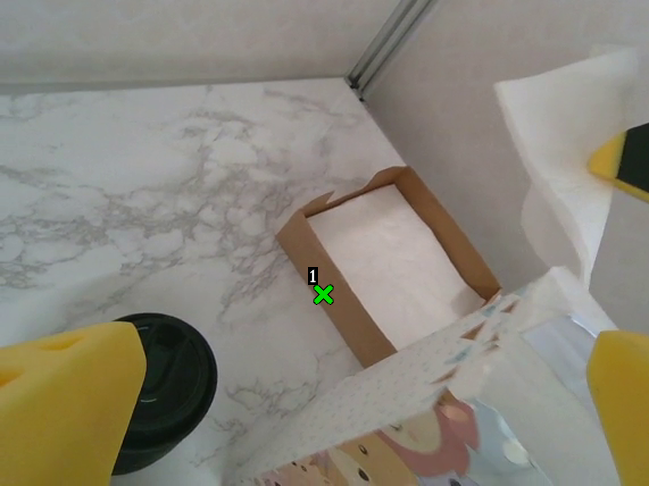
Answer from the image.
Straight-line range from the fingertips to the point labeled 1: 36.9 cm.
